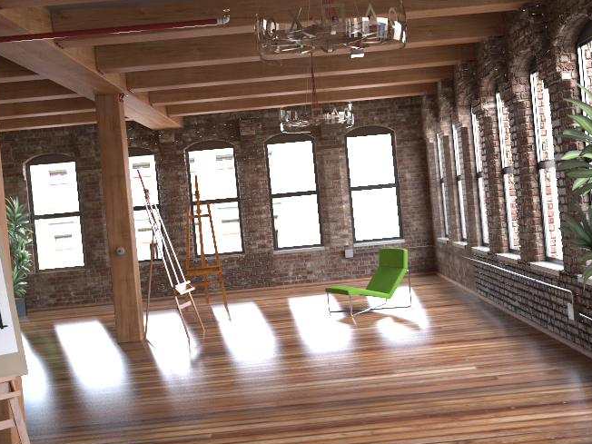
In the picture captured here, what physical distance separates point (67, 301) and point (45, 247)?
110 cm

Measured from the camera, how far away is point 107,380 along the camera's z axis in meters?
7.80

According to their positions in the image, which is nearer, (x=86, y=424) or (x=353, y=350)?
(x=86, y=424)

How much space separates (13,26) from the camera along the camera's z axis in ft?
20.5

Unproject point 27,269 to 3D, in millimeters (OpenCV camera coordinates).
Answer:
(-4718, 829, 14355)

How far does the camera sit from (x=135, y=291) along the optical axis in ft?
33.0

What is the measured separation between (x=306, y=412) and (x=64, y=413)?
2.10 meters

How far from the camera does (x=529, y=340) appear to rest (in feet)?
25.5

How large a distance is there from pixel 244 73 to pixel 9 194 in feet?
22.5

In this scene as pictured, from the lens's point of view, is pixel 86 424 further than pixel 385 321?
No

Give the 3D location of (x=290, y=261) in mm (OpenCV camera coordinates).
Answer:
(-105, 720, 14880)

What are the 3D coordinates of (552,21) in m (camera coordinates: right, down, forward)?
(2.23, -1.75, 6.91)

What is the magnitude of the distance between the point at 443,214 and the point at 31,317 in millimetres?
7372

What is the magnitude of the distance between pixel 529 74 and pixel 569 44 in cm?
146

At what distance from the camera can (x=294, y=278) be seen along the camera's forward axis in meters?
14.9

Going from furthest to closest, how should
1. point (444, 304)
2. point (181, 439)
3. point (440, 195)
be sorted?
point (440, 195) → point (444, 304) → point (181, 439)

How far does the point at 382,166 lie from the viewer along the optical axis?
591 inches

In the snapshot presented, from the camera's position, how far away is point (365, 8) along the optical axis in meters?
3.89

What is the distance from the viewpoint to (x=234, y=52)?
8.52 metres

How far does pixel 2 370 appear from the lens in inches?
192

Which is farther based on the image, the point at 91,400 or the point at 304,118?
the point at 304,118

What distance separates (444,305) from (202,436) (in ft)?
18.8

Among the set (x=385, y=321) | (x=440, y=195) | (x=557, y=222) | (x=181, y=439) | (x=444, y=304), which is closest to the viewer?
(x=181, y=439)
